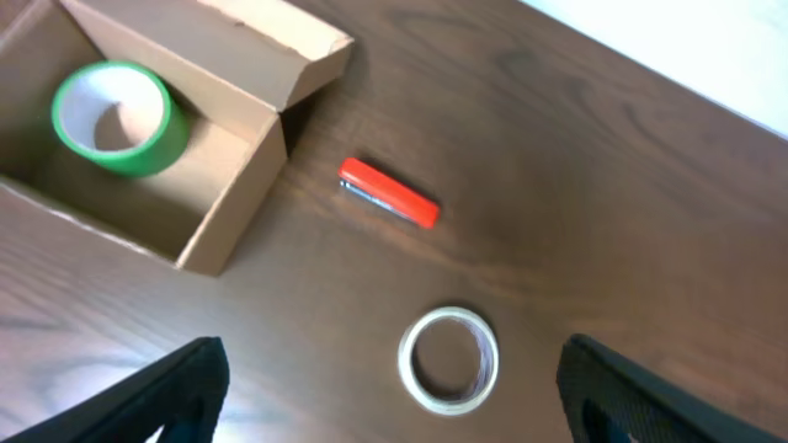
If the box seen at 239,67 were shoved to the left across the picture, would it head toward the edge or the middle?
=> The edge
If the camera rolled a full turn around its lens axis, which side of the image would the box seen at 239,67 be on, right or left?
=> Left
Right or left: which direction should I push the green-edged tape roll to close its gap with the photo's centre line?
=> Right
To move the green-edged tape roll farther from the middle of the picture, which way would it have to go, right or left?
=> Left
